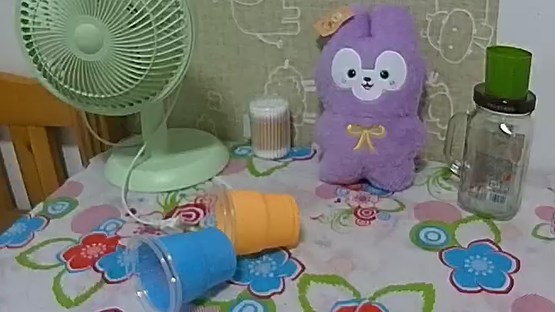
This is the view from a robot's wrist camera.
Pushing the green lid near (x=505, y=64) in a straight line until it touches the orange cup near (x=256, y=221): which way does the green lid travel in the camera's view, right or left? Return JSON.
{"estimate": "left"}
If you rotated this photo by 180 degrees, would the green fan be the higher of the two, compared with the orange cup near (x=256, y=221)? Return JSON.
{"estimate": "no"}
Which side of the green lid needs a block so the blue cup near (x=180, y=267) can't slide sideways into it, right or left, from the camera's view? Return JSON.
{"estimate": "left"}
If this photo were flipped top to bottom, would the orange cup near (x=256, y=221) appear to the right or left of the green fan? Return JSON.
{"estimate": "right"}
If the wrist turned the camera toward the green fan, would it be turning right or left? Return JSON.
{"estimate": "left"}
